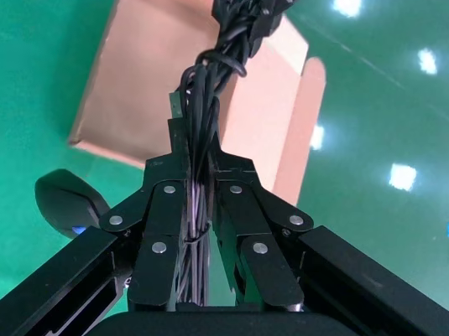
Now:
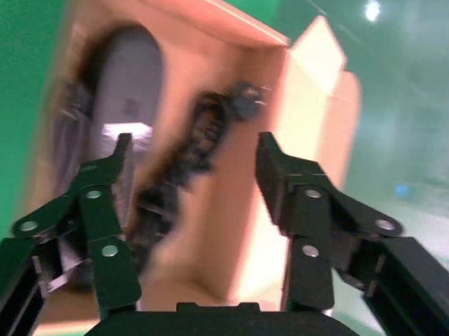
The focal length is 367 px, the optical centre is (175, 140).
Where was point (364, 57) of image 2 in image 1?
[316, 30]
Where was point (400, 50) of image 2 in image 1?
[353, 31]
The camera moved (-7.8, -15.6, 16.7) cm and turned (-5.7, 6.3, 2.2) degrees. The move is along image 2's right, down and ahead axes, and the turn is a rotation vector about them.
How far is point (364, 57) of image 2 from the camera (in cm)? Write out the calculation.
In image 1: (316, 30)
Lens distortion: small
With the camera's turn undone = (316, 30) rotated by (5.7, -6.3, -2.2) degrees = (271, -11)
Parallax in x = 271 − 364 = -93 px
Pixels from centre = 271 − 175 = 96 px
Depth = (focal length × move right − pixels from centre × move ahead) / parallax = (367 × (-7.8) − 96 × 16.7) / (-93) = (-2862.6 − 1603.2) / (-93) = -4465.8 / (-93) = 48.0 cm
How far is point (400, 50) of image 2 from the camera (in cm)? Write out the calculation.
In image 1: (353, 31)
Lens distortion: small
With the camera's turn undone = (353, 31) rotated by (5.7, -6.3, -2.2) degrees = (306, -10)
Parallax in x = 306 − 400 = -94 px
Pixels from centre = 306 − 175 = 131 px
Depth = (focal length × move right − pixels from centre × move ahead) / parallax = (367 × (-7.8) − 131 × 16.7) / (-94) = (-2862.6 − 2187.7) / (-94) = -5050.3 / (-94) = 53.7 cm
